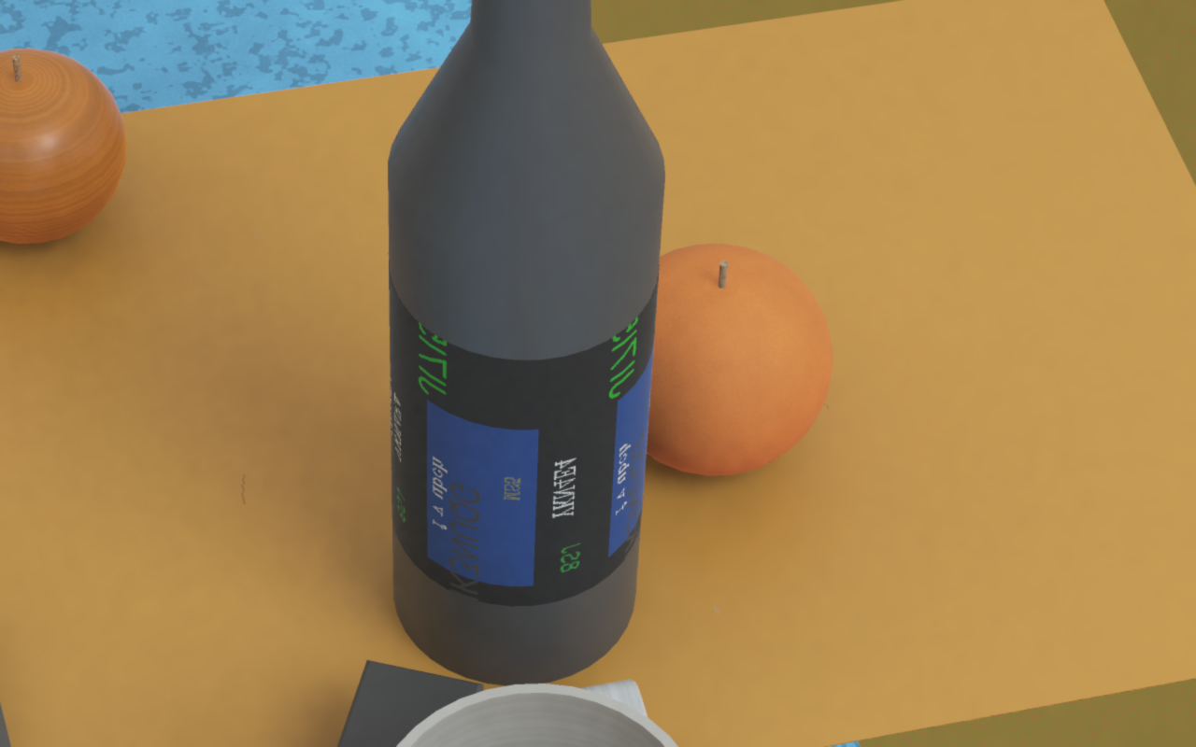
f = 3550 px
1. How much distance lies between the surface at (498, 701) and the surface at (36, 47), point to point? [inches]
16.3 in
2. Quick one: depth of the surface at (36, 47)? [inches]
49.8 in
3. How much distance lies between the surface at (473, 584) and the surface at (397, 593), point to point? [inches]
1.9 in
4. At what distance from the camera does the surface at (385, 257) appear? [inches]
47.3 in
